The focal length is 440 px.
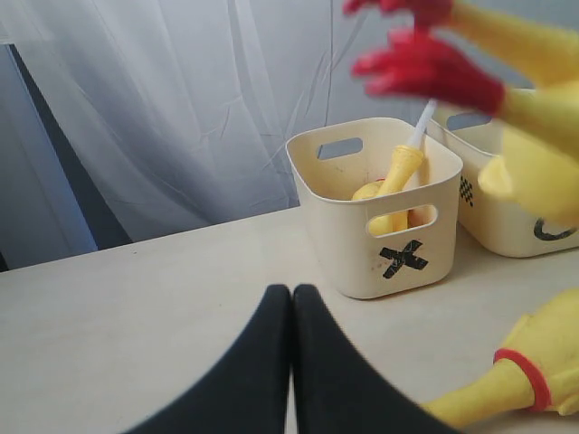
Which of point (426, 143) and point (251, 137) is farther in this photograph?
point (251, 137)

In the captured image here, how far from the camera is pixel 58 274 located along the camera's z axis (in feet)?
2.345

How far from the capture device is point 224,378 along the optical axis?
0.073m

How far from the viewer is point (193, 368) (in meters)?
0.492

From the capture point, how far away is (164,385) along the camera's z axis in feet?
1.565

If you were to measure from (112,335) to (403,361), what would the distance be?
13.85 inches

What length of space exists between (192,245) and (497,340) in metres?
0.458

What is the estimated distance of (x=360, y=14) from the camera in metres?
0.790

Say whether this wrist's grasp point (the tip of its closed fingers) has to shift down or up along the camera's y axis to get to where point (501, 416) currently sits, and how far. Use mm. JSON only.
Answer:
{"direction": "down", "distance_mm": 157}

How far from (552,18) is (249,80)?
581 mm

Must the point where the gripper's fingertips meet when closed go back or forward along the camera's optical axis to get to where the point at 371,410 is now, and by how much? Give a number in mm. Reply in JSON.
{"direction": "back", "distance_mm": 56}

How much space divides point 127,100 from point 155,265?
0.360 meters

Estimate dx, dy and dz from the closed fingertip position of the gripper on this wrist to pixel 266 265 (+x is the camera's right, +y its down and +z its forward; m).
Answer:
(-0.033, 0.067, 0.520)

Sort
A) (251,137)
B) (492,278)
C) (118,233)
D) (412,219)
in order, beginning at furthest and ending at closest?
(118,233)
(251,137)
(412,219)
(492,278)

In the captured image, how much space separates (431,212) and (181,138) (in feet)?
1.809

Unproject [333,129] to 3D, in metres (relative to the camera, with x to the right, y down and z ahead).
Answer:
(0.069, -0.103, 0.681)

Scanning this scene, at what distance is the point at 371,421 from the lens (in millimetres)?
61

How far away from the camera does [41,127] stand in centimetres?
92.9

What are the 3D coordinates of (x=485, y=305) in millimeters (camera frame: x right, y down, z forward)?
(222, 122, 505)

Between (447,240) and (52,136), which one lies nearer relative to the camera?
(447,240)

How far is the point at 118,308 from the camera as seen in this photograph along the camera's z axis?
1.992 ft

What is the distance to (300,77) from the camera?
82.6cm

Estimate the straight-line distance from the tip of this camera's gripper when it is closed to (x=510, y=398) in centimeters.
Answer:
32.5

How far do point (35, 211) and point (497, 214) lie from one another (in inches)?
38.07

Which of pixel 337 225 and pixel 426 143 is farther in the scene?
pixel 426 143

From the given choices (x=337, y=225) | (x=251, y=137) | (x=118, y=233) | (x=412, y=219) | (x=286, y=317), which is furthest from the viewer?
(x=118, y=233)

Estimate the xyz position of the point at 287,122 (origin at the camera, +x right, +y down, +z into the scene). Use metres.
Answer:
(-0.002, -0.145, 0.866)
